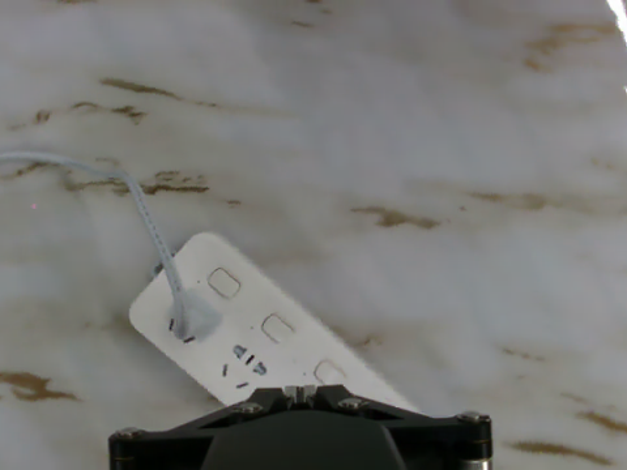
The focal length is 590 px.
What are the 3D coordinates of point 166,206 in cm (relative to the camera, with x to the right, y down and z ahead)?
(-9.4, -1.8, 37.8)

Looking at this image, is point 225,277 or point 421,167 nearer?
point 225,277

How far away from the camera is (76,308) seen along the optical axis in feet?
1.240

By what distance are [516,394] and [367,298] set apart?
0.118m

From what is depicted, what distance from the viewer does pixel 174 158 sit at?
378 millimetres

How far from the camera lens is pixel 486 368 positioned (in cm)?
39.0

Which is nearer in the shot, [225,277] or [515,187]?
[225,277]

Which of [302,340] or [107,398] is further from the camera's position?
[107,398]

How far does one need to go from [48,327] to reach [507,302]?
0.298 m

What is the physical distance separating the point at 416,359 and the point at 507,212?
0.372 feet

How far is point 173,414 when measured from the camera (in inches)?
15.04

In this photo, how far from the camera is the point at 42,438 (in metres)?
0.379

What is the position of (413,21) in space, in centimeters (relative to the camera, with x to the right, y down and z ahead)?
(6.4, -13.6, 38.1)

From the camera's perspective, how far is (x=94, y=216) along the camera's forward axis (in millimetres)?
377

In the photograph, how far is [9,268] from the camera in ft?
1.232

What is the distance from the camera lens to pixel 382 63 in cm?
38.1

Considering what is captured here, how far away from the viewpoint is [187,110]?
0.377m

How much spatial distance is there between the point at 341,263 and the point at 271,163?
79 mm

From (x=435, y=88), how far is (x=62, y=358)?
297mm

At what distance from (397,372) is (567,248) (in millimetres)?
138

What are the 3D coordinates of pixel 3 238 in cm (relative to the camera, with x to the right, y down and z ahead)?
(-19.7, 0.2, 37.5)
